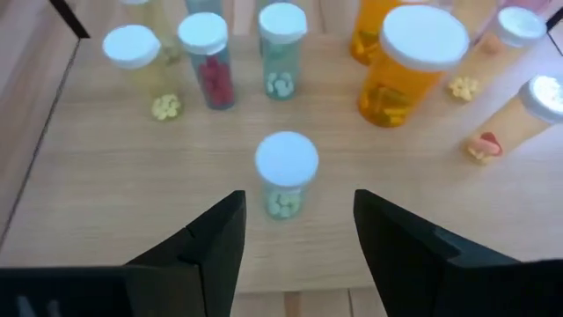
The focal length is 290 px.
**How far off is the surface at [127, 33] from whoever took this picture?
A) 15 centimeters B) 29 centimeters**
A)

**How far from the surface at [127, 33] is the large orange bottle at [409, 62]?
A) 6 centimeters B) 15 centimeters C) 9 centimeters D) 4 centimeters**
B)

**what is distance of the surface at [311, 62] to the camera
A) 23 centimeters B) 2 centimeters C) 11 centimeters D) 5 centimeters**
A)

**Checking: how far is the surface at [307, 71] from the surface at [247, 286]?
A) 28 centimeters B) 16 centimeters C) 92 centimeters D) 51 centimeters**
B)

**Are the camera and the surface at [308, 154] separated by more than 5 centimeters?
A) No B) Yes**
B)

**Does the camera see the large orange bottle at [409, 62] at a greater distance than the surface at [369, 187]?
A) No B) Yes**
A)

